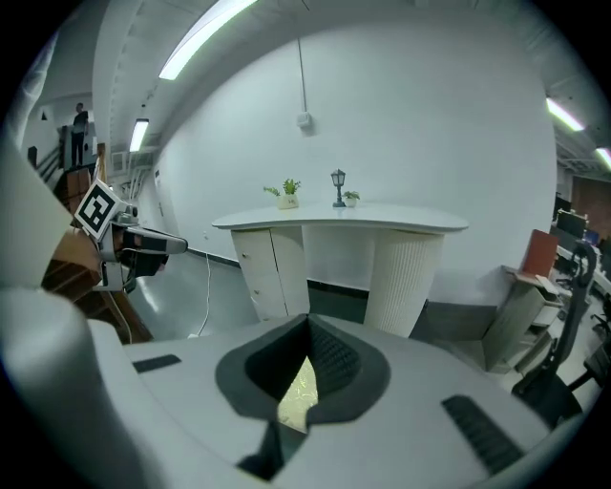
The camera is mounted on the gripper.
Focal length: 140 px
What's the camera's distance to the point at (184, 262)? Reply in plain English.
=> About 88.7 inches.
How far off is the point at (314, 298) from the point at (278, 148)? Reply in plain English.
=> ~52.0 inches
How far into the scene is the point at (278, 148), counting from the camera? Reply in plain English.
=> Around 41.0 inches.
Quick one: the point at (181, 302) nearer the lens than the point at (380, 320)?
=> no
In this picture, how far from the camera is the point at (314, 298)? Reply in plain English.
=> Close to 49.3 inches.
What depth does the camera see the point at (214, 326) at? Reply in plain English.
=> About 39.8 inches.
